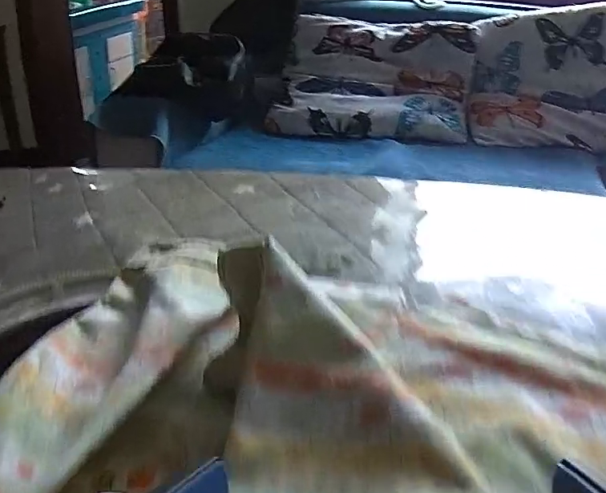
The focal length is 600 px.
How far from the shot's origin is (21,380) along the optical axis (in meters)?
0.281

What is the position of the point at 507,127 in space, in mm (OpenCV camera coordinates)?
(569, -351, 1605)

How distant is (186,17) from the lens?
2.162 meters

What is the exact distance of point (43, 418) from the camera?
27.1 centimetres

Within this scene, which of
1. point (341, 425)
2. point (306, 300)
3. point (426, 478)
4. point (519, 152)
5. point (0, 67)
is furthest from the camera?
point (0, 67)

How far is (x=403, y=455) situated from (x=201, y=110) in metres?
1.434

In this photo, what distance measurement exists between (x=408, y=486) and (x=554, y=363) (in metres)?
0.120

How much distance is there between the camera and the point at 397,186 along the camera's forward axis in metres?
0.518

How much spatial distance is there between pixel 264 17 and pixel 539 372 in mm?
1772

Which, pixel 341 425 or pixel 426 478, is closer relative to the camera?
pixel 426 478

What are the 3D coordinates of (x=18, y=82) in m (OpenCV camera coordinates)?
(-1.357, -0.798, 2.520)

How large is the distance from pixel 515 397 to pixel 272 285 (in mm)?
130

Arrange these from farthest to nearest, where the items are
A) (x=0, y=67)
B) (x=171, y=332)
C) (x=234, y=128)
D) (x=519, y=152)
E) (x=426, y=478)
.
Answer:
(x=0, y=67) → (x=234, y=128) → (x=519, y=152) → (x=171, y=332) → (x=426, y=478)

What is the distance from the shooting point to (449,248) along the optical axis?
41.4 centimetres

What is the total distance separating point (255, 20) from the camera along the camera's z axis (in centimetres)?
184.0

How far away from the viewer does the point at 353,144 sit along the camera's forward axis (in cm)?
162.0

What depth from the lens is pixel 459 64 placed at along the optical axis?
171.4cm

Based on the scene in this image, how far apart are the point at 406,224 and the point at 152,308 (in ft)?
0.689

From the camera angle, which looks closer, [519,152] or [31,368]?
[31,368]

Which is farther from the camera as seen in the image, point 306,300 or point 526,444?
point 306,300

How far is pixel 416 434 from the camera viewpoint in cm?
23.1

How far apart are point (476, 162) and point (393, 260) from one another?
117.3 centimetres

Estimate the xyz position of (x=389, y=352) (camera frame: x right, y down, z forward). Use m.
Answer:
(0.046, 0.056, 0.307)
